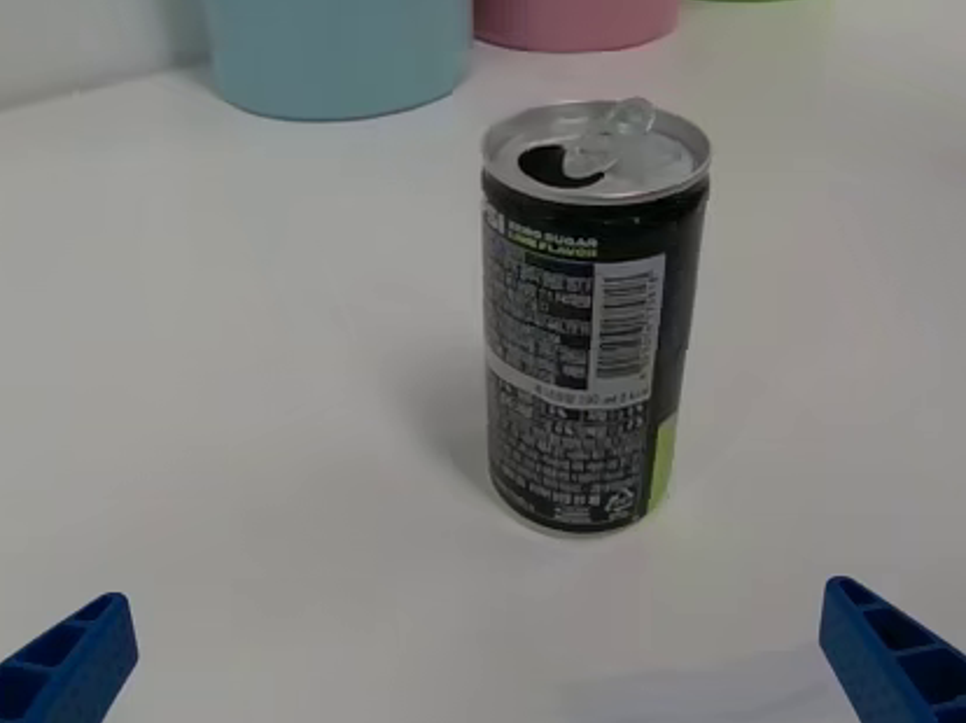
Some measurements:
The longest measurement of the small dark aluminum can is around 11.2cm.
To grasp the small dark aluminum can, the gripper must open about 5.0cm.
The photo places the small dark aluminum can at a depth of 20.7cm.
